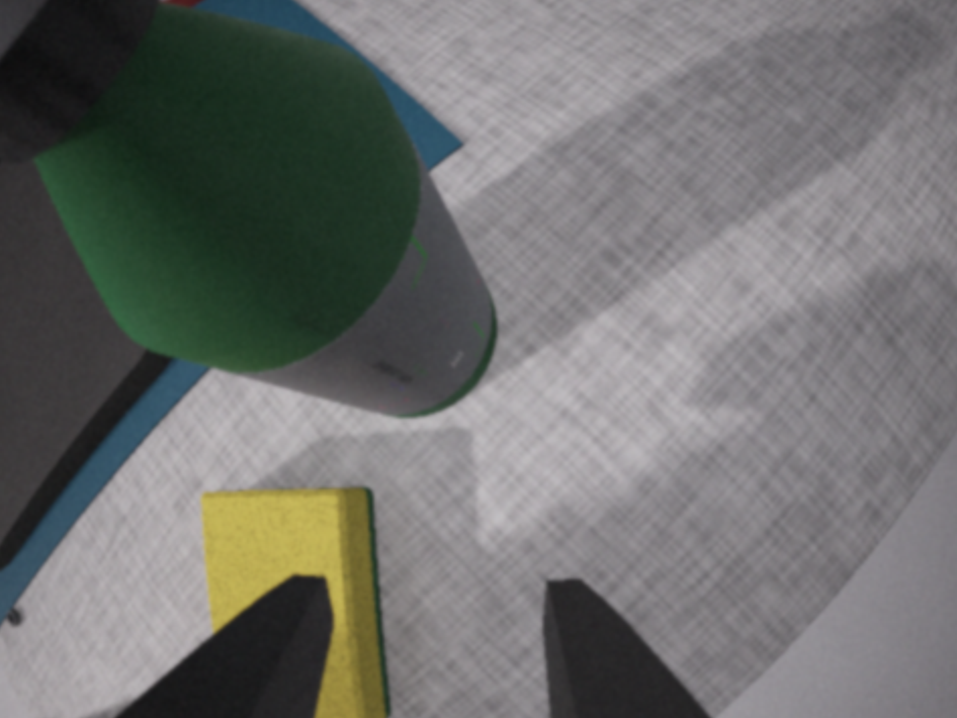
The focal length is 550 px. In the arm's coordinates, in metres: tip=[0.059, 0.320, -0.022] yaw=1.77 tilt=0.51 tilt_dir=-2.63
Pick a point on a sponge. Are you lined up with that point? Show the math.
Sponge: at (308, 543)
Going straight down, the gripper lands at: (485, 554)
Gap right in the image: about -0.051 m
Gap up in the image: about 0.005 m
Image right, in the arm's axes = (cos(yaw), sin(yaw)) = (cos(1.77), sin(1.77)) = (-0.198, 0.980)
Image up, in the arm's axes = (-sin(yaw), cos(yaw)) = (-0.980, -0.198)
Move = gap right * image right + gap up * image up = -0.051 * (-0.198, 0.980) + 0.005 * (-0.980, -0.198) = (0.005, -0.051) m
New position = tip + move = (0.059, 0.320) + (0.005, -0.051) = (0.064, 0.269) m
Length of the move = sqrt(0.005^2 + (-0.051)^2) = 0.051 m
Lined up (within 0.02 m)? 0.051 >= 0.02, so no
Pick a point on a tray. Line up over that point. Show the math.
Tray: at (11, 363)
Going straight down, the gripper lands at: (485, 554)
Gap right in the image: about -0.271 m
Gap up in the image: about 0.079 m
Image right, in the arm's axes = (cos(yaw), sin(yaw)) = (cos(1.77), sin(1.77)) = (-0.198, 0.980)
Image up, in the arm's axes = (-sin(yaw), cos(yaw)) = (-0.980, -0.198)
Move = gap right * image right + gap up * image up = -0.271 * (-0.198, 0.980) + 0.079 * (-0.980, -0.198) = (-0.024, -0.281) m
New position = tip + move = (0.059, 0.320) + (-0.024, -0.281) = (0.035, 0.039) m
Length of the move = sqrt((-0.024)^2 + (-0.281)^2) = 0.282 m
Lined up before the move (within 0.02 m)? 0.282 >= 0.02, so no
